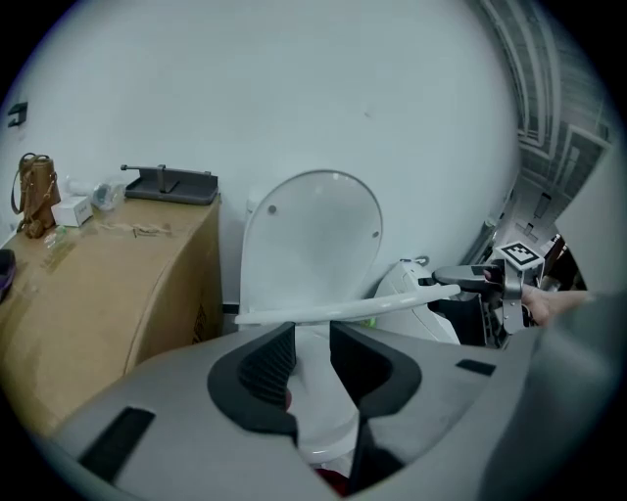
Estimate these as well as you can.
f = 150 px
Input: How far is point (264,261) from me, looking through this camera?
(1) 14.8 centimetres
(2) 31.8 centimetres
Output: 2
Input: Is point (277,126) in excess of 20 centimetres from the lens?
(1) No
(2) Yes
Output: 2
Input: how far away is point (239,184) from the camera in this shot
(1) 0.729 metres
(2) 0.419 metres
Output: 2
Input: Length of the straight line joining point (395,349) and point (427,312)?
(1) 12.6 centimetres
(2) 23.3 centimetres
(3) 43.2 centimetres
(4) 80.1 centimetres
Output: 4
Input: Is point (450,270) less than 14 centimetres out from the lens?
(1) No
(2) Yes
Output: 1
